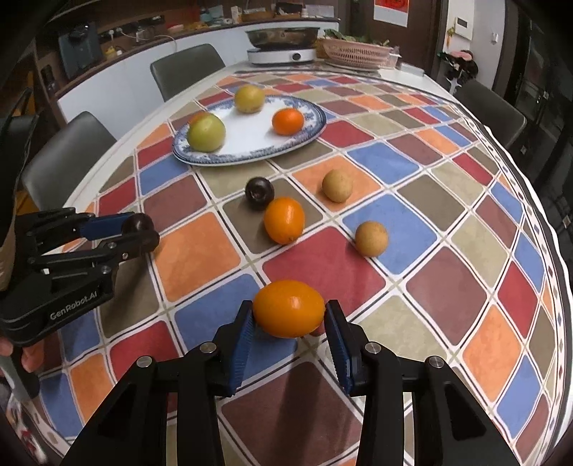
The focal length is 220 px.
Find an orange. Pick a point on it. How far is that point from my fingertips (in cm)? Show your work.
Where the fingertips would meet: at (291, 308), depth ≈ 12.9 cm
Orange: at (287, 308), depth ≈ 9.7 cm
Forward = object depth - fingertip depth = 9.7 - 12.9 = -3.2 cm
Right of the fingertips ≈ -0.2 cm
Down from the fingertips ≈ -0.9 cm
Total distance = √(forward² + right² + down²) = √((-3.2)² + (-0.2)² + (-0.9)²) = 3.3 cm
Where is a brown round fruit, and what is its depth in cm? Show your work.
Location: (371, 237)
Edge pixels: (371, 220), (371, 256)
Apparent size = 256 - 220 = 36 px
Physical size ≈ 2.6 cm
Distance from the camera = focal length · physical size / apparent size = 220 · 2.6 / 36 = 15.9 cm
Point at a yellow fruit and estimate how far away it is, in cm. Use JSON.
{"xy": [249, 98], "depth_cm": 27.1}
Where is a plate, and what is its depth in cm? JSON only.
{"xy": [251, 139], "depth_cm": 25.0}
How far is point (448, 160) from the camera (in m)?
0.234
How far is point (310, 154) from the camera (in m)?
0.231
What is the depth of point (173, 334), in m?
0.132
